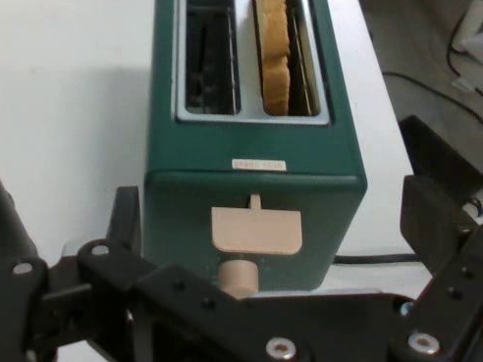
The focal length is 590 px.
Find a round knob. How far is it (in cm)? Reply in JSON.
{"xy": [237, 274], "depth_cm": 39.2}
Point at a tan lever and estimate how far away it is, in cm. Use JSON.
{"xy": [257, 229], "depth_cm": 32.4}
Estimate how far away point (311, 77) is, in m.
0.382
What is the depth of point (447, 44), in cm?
141.4
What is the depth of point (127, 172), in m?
0.518
